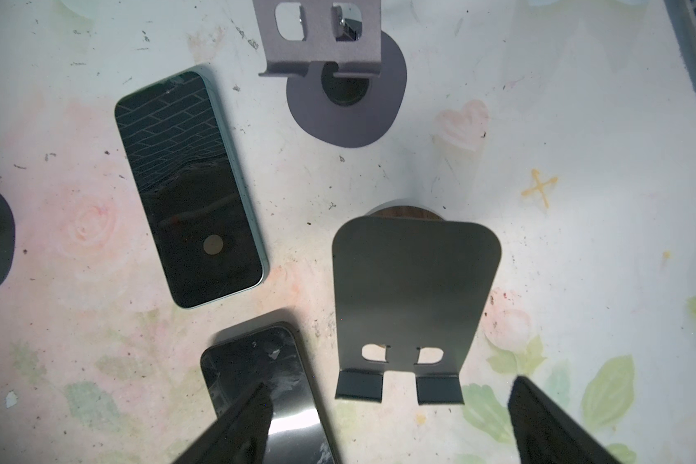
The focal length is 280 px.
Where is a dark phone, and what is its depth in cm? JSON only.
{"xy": [169, 118], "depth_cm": 19.5}
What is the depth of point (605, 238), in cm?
19.3
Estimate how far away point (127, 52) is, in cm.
20.5
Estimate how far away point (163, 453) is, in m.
0.207
